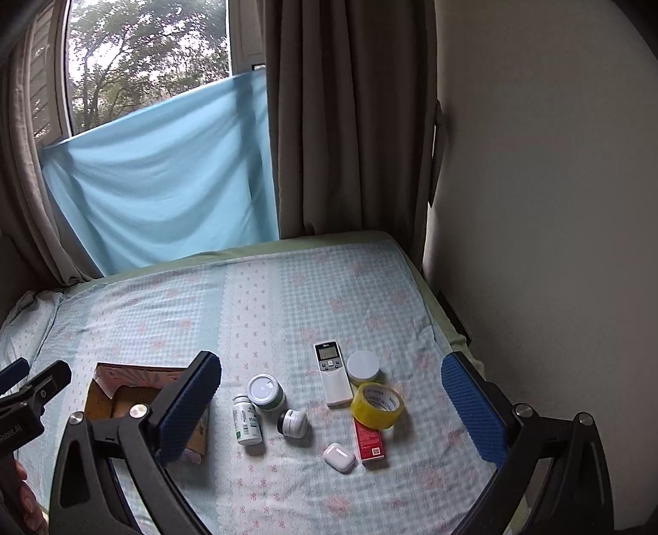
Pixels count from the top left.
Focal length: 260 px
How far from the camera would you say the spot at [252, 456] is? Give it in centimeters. It's 39.5 cm away.
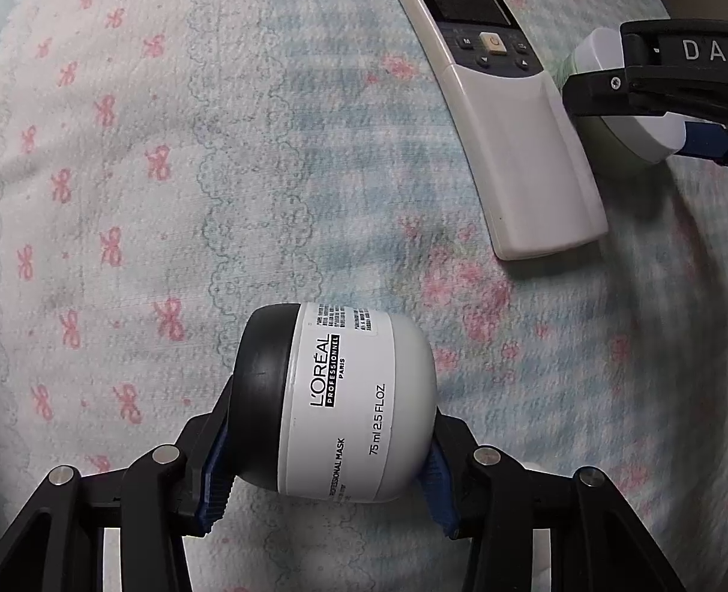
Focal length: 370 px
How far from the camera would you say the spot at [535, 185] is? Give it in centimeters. It's 12.5 cm away.
